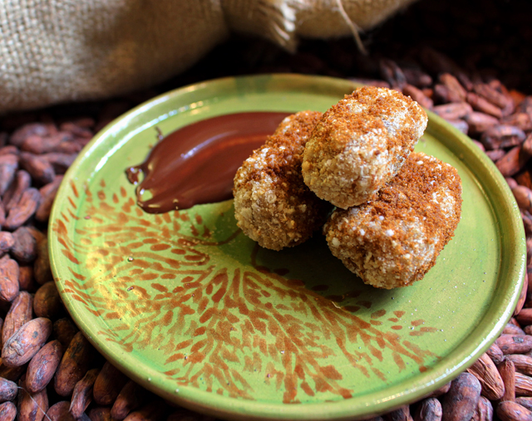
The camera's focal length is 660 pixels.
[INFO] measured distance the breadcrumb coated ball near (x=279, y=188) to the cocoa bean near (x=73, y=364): 0.09 m
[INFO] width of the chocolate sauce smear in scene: 0.03 m
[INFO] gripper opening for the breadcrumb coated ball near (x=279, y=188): 0.03 m
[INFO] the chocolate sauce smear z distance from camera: 0.27 m
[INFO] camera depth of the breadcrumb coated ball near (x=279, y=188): 0.22 m
